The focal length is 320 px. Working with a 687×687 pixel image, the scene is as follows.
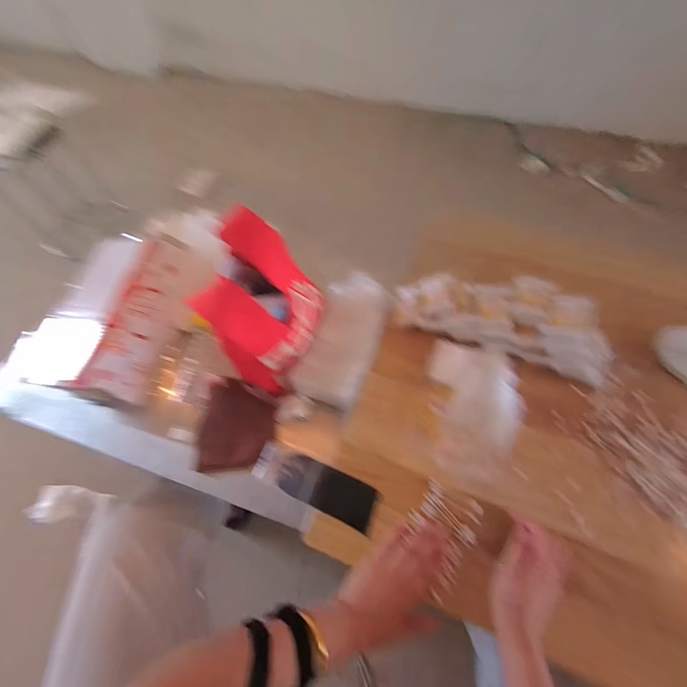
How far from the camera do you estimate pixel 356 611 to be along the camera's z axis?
40.5 cm

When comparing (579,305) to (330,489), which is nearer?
(579,305)

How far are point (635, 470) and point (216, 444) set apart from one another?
0.647 metres

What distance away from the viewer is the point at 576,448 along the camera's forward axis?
50.3 cm

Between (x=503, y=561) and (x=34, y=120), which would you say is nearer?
(x=503, y=561)

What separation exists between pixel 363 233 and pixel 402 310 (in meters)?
1.009

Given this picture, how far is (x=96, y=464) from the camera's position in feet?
3.374

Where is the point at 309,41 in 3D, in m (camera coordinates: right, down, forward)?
(-0.134, -1.178, 1.266)

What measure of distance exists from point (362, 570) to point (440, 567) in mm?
107

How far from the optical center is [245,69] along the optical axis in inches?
50.29

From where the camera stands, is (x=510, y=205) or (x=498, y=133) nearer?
(x=510, y=205)

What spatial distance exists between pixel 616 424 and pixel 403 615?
42.7cm

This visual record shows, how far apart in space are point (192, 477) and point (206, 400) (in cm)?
12.7

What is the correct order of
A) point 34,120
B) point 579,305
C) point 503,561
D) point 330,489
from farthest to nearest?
point 34,120 → point 330,489 → point 579,305 → point 503,561

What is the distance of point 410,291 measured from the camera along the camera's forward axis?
619mm

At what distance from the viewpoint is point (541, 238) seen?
3.525 feet

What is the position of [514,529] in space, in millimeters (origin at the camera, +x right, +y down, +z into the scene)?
(224, 245, 426)

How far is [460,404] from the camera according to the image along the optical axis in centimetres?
52.6

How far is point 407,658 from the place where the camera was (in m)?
0.731

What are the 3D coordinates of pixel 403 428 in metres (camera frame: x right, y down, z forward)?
(0.097, 0.137, 0.523)

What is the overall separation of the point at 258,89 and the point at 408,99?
64.6 centimetres

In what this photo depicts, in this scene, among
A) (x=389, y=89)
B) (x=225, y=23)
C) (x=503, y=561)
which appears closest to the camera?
(x=503, y=561)

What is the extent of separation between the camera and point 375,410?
1.772 ft
